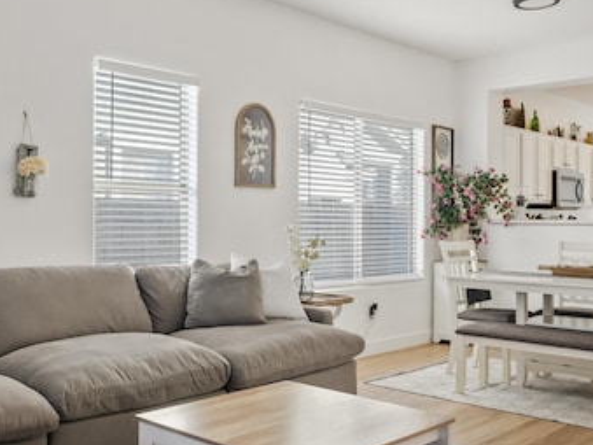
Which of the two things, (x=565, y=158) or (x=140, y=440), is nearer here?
(x=140, y=440)

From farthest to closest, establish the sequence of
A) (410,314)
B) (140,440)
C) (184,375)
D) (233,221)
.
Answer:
(410,314) > (233,221) > (184,375) > (140,440)

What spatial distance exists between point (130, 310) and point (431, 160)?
3.86 metres

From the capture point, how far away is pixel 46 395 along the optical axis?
2708mm

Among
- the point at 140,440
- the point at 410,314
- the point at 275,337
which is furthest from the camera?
the point at 410,314

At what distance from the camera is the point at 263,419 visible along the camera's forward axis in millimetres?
2438

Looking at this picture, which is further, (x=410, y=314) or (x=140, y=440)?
(x=410, y=314)

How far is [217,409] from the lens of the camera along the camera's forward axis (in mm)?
2554

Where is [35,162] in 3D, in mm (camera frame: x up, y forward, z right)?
(318, 3583, -1371)

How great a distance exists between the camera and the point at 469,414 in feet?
13.8

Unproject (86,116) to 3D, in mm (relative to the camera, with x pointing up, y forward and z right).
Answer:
(609, 3933, -1208)

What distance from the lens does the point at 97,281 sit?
3613 mm

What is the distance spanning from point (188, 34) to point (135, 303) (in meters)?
1.83

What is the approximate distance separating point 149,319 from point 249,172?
1484mm

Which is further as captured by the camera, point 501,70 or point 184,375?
point 501,70

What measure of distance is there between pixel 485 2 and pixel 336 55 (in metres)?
1.19

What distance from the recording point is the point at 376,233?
6201mm

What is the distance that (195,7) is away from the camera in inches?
178

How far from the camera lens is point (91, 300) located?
11.6 ft

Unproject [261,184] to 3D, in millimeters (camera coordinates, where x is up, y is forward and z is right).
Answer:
(269, 4971, -254)

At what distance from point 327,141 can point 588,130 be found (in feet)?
16.9

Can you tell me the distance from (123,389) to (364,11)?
361 centimetres

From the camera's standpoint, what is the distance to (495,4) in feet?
17.1
